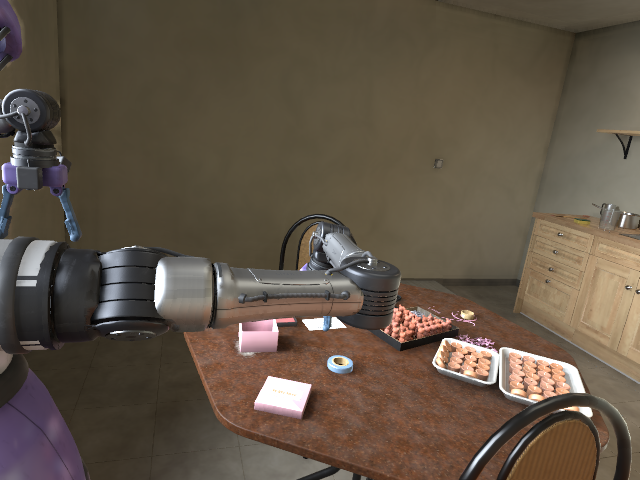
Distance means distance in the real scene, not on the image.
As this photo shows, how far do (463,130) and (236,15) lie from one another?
2.17 meters

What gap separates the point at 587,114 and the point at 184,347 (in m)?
3.88

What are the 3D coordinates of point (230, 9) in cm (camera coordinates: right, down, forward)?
(-64.9, -167.2, 315.5)

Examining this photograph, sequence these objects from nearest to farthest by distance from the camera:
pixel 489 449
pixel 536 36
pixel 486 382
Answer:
pixel 489 449, pixel 486 382, pixel 536 36

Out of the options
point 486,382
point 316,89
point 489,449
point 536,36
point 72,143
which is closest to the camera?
point 489,449

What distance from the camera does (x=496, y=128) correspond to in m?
4.06

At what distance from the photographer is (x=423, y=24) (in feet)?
11.80

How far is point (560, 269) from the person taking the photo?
11.209ft

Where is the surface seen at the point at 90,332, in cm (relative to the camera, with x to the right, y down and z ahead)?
(-25.6, 10.3, 48.6)

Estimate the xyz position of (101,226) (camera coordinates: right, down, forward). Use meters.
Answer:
(-1.658, -0.102, 3.300)

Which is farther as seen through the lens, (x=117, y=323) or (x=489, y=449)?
(x=489, y=449)

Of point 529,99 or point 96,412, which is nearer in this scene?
point 96,412

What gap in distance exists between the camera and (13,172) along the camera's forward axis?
2.347 ft

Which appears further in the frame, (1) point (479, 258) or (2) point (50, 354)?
(1) point (479, 258)

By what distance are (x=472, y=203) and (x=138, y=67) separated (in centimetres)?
311.0

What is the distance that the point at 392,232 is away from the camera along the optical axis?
4044 mm

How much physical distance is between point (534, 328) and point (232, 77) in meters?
3.12

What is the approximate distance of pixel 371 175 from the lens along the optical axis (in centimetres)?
382.8

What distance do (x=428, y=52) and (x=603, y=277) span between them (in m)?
2.23

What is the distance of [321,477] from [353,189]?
2630 mm

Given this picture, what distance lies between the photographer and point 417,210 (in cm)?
405.8

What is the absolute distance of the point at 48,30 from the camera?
8.862 feet

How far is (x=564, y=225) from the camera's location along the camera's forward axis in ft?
10.95
